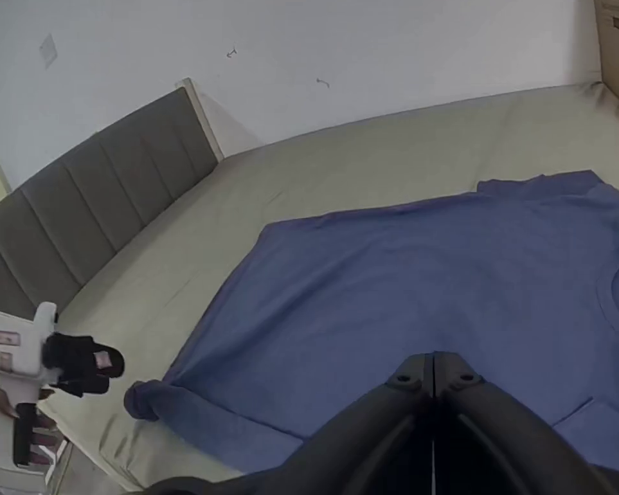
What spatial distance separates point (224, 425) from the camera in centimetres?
40.7

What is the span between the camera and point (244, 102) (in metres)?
1.40

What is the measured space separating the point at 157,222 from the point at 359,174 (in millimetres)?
757

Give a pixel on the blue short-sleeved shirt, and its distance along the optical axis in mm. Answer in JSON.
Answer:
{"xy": [435, 287], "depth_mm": 421}

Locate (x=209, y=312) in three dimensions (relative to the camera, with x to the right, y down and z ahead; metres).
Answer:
(-0.174, 0.109, 0.616)

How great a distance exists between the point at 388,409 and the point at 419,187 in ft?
2.07

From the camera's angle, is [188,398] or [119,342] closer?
[188,398]

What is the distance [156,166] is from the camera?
4.262ft

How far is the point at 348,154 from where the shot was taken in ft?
3.19

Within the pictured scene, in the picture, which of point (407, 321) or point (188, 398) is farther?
point (188, 398)

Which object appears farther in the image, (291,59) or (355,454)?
(291,59)

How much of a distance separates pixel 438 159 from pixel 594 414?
24.21 inches

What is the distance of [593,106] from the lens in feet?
2.13

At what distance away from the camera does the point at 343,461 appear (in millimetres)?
66

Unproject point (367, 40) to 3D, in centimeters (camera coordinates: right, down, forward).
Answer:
(15.3, -66.9, 105.1)

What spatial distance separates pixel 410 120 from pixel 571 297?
0.83 m

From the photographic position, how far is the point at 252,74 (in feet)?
4.29

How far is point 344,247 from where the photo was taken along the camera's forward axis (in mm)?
582
